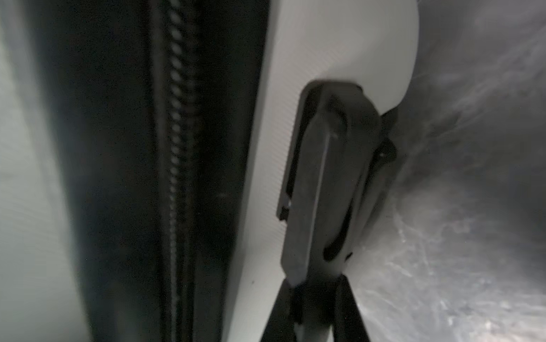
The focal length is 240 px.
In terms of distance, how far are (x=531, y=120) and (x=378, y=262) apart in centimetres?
10.8

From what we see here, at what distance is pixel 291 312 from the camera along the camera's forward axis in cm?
7.6

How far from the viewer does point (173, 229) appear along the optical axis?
0.069 m

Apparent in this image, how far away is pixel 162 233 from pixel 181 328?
0.130 feet

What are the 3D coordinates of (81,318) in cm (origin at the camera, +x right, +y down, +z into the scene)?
(-5.0, 3.6, 7.5)

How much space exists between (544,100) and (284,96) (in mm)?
99

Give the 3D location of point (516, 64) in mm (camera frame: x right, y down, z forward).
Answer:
(97, -40, 78)

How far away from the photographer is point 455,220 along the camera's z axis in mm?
106

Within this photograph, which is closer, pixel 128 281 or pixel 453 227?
pixel 128 281

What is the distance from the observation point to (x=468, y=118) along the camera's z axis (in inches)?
3.75

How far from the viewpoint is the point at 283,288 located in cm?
8.1

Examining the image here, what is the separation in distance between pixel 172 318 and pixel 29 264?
40 mm

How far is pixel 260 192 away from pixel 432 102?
9.8 centimetres

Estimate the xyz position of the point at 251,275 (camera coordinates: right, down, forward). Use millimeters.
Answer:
(-7, 37, 95)

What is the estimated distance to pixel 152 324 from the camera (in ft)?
0.276

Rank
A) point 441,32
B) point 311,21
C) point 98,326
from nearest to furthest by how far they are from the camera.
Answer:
point 311,21 < point 98,326 < point 441,32

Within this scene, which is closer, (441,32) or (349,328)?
(349,328)

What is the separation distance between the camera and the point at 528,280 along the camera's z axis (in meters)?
0.084

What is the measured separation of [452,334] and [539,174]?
3.39 inches

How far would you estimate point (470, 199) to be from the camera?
0.099m

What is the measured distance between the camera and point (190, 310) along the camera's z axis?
87 mm

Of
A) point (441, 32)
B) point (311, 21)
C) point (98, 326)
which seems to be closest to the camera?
point (311, 21)
